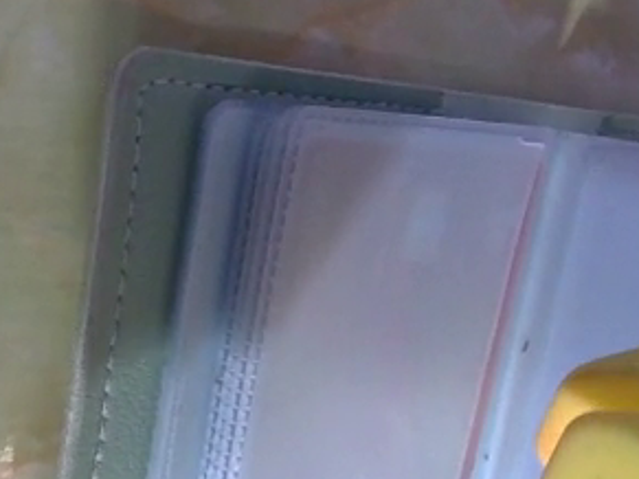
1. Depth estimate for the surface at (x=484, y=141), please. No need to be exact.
Approximately 13 centimeters.
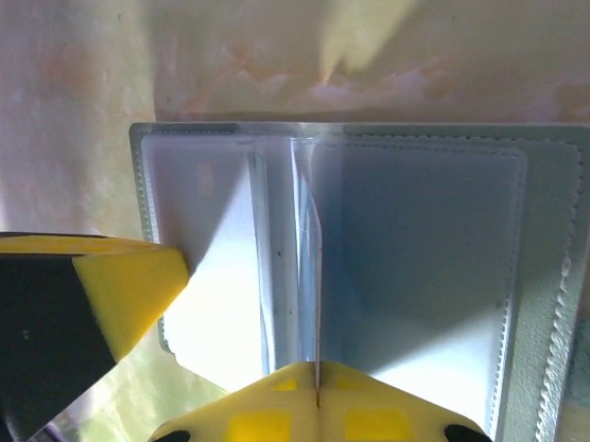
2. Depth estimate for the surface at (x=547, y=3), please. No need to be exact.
Approximately 8 centimeters.
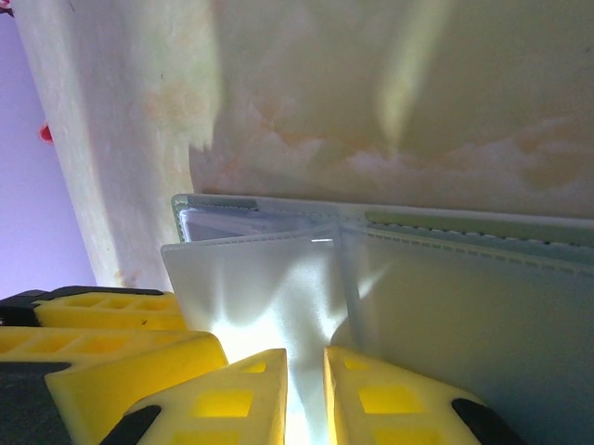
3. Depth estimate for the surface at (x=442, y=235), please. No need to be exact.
Approximately 7 centimeters.
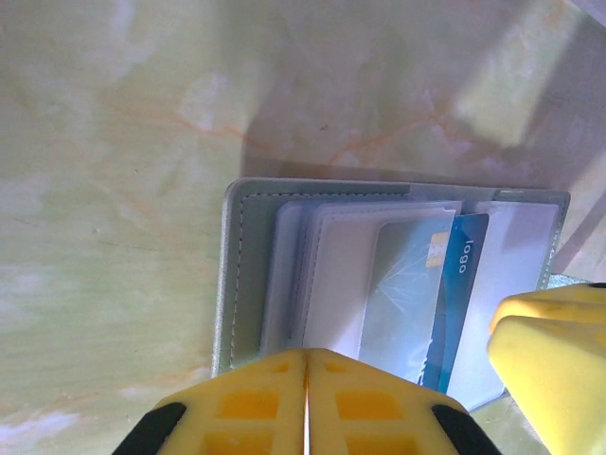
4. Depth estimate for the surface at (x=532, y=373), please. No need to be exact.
Approximately 10 centimeters.
